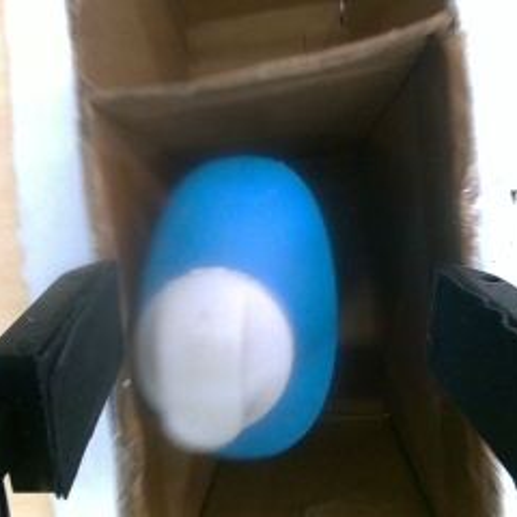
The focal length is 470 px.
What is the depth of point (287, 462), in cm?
22.5
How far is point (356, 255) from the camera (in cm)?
27.1
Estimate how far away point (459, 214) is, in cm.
11.6
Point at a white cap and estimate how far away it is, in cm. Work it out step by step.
Pixel: (214, 330)
Endpoints: (171, 281), (254, 422)
Size in pixels = √((254 - 171)² + (422 - 281)²) = 164 px
True size ≈ 3.4 cm
Distance = focal length · true size / size in pixels = 470 · 3.4 / 164 = 9.7 cm
